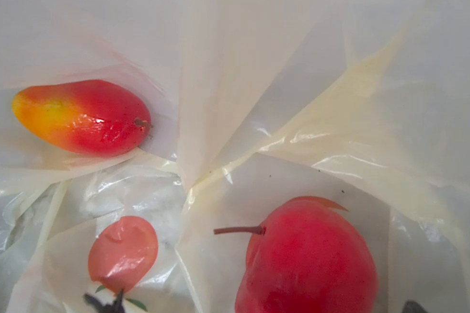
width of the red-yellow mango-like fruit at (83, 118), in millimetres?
Approx. 41 millimetres.
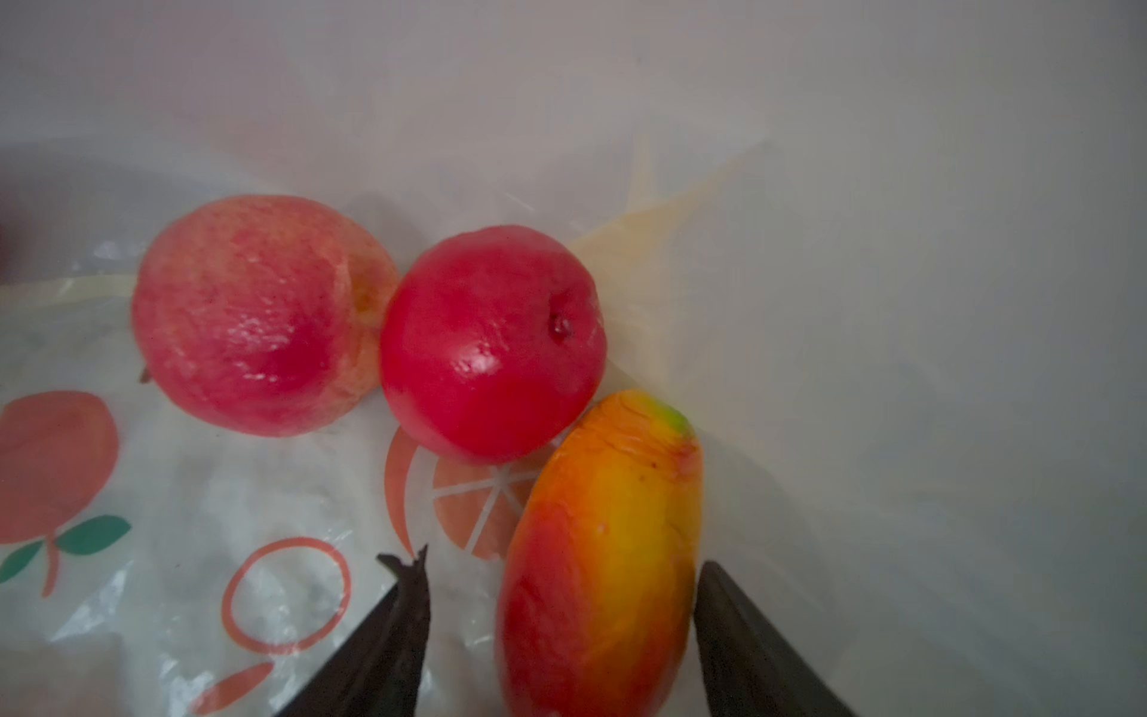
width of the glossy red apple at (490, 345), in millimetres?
Approx. 60 millimetres.
